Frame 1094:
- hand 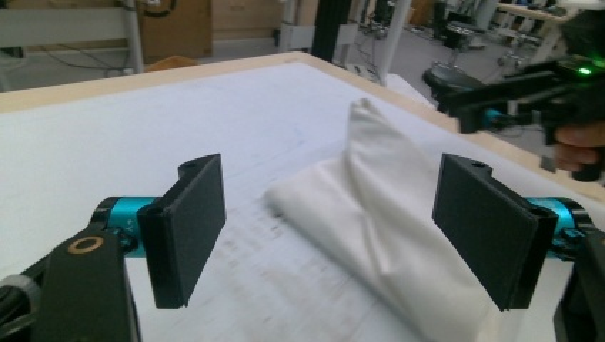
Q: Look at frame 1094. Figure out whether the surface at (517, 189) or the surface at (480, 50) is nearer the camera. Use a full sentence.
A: For the surface at (480, 50) versus the surface at (517, 189), closer to the camera is the surface at (517, 189).
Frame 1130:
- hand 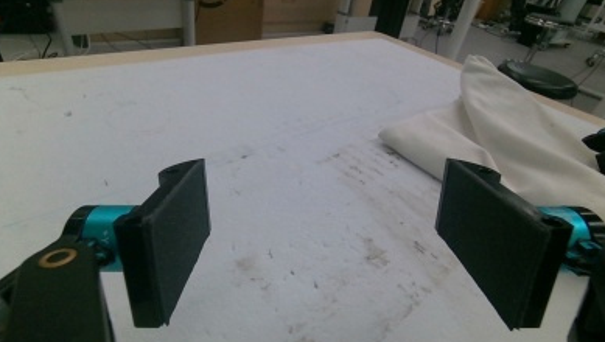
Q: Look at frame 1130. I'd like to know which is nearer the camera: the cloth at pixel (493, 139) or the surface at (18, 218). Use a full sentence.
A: The cloth at pixel (493, 139) and the surface at (18, 218) differ in depth, and the closer of them is the surface at (18, 218).
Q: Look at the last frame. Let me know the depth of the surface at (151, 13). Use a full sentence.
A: The range from the camera to the surface at (151, 13) is 164.7 centimeters.
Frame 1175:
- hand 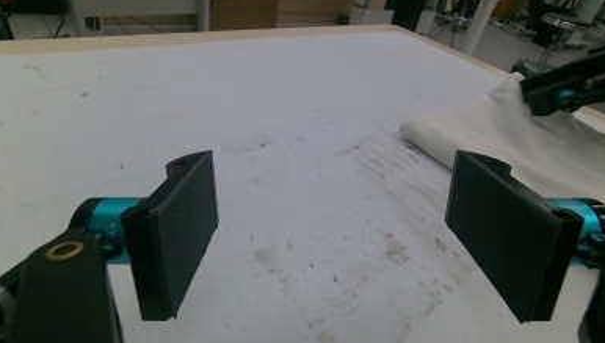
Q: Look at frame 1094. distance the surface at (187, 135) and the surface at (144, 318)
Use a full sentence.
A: The straight-line distance between the surface at (187, 135) and the surface at (144, 318) is 19.6 centimeters.
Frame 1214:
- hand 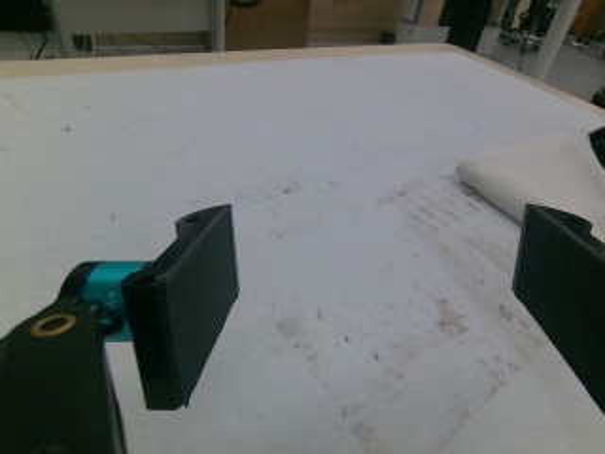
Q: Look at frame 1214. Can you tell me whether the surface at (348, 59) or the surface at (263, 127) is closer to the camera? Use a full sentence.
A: Of the surface at (348, 59) and the surface at (263, 127), the lower depth value goes to the surface at (263, 127).
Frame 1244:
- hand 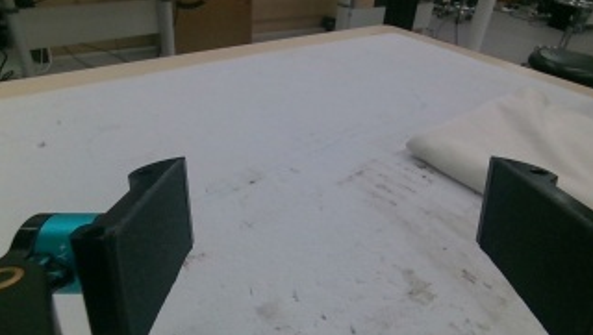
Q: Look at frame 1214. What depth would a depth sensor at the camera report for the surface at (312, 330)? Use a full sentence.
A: Looking through the camera, the surface at (312, 330) is about 17.4 centimeters away.
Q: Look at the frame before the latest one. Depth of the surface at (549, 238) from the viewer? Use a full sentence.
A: The z-distance from the camera to the surface at (549, 238) is 8.7 centimeters.
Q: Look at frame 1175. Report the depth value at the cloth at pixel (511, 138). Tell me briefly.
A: The depth of the cloth at pixel (511, 138) is 30.5 centimeters.
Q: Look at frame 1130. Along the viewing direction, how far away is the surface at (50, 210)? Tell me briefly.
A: The depth of the surface at (50, 210) is 18.7 centimeters.
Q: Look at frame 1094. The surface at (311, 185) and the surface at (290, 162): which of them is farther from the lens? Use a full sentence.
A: Of the surface at (311, 185) and the surface at (290, 162), the one farther from the camera is the surface at (290, 162).
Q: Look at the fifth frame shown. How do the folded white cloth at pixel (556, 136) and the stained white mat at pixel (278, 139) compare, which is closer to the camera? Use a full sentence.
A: Between the folded white cloth at pixel (556, 136) and the stained white mat at pixel (278, 139), the one closer to the camera is the stained white mat.
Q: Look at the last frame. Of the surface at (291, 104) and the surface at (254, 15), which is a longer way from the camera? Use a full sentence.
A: For the surface at (291, 104) versus the surface at (254, 15), the deeper object is the surface at (254, 15).
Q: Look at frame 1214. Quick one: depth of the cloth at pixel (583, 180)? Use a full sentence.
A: The cloth at pixel (583, 180) appears at a camera distance of 28.3 centimeters.
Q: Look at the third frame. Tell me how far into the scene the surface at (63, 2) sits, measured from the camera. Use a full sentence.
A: The camera sees the surface at (63, 2) at a depth of 202.1 centimeters.
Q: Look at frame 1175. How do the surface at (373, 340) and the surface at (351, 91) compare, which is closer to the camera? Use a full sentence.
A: Of the surface at (373, 340) and the surface at (351, 91), the shallower in depth is the surface at (373, 340).
